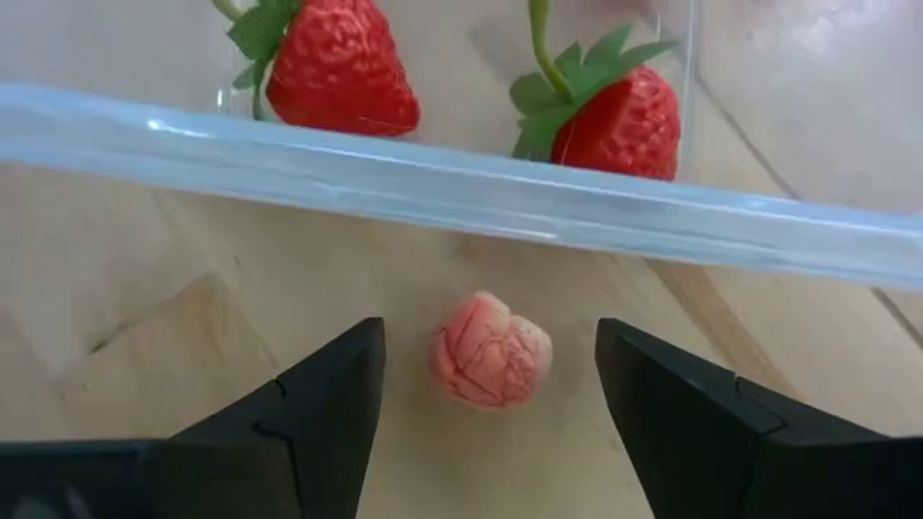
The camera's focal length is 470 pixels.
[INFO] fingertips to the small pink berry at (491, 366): 18 millimeters
